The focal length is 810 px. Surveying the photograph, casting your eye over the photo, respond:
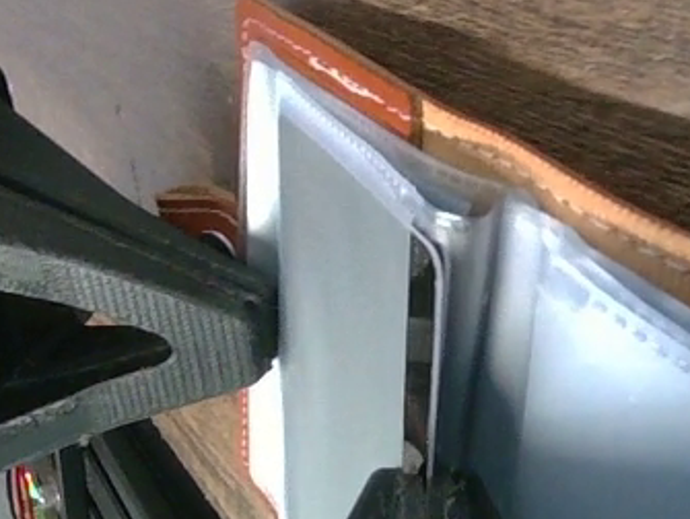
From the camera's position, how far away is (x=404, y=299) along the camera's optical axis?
0.094 m

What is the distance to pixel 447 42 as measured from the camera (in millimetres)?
99

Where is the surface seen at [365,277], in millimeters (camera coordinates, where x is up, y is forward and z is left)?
(-2, 104, -3)

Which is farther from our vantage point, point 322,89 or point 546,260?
point 322,89

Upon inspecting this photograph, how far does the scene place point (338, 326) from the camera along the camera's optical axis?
11.6 cm

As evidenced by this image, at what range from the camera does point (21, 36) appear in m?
0.297

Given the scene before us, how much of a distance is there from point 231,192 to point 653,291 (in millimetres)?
109

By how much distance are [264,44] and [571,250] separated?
0.220 feet

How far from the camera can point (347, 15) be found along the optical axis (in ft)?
0.385

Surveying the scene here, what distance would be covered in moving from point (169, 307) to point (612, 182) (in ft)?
0.255

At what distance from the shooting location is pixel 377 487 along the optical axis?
86 millimetres

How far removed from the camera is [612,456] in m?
0.077

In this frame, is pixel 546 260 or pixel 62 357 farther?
pixel 62 357

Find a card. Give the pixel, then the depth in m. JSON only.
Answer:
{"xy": [427, 330], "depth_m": 0.090}

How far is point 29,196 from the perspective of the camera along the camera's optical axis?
0.142 metres

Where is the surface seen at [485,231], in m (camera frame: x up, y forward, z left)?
(0.003, 0.083, -0.015)

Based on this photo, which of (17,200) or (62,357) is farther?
(62,357)
